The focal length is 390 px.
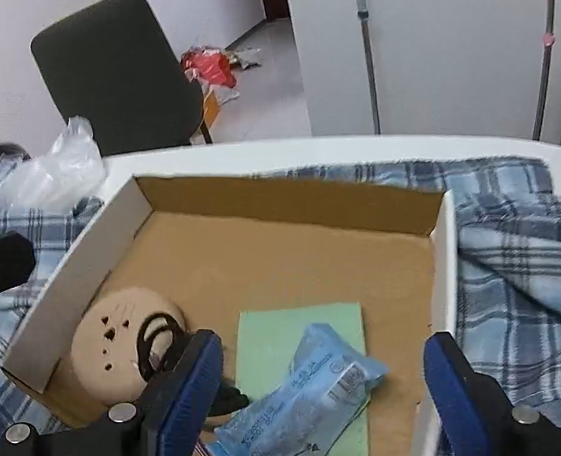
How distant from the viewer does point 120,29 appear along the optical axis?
32.72 inches

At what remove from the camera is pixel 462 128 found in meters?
1.214

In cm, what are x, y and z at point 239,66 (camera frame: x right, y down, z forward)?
(-33.0, -122.3, 273.8)

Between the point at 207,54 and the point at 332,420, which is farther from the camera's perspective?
the point at 207,54

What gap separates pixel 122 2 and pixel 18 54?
3.417ft

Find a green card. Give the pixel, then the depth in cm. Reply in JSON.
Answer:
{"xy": [267, 346], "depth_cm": 20.1}

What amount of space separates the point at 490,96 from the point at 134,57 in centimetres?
110.5

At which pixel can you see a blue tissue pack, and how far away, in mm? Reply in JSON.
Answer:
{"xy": [302, 401], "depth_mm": 141}

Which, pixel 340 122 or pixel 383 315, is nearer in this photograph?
pixel 383 315

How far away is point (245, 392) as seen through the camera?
18.5cm

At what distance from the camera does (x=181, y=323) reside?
0.221 meters

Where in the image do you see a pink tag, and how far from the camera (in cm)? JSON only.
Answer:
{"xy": [144, 359], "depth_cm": 17.4}

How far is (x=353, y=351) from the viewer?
0.532ft

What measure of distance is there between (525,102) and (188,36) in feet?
7.881

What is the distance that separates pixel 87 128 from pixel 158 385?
0.427 m

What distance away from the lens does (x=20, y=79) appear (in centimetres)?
140.4

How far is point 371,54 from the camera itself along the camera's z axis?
1.142m

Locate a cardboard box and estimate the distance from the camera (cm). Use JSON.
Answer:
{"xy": [446, 271], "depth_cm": 17.4}

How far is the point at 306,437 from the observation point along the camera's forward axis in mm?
140

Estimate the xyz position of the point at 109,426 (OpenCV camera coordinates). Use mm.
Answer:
(-38, 42, 69)
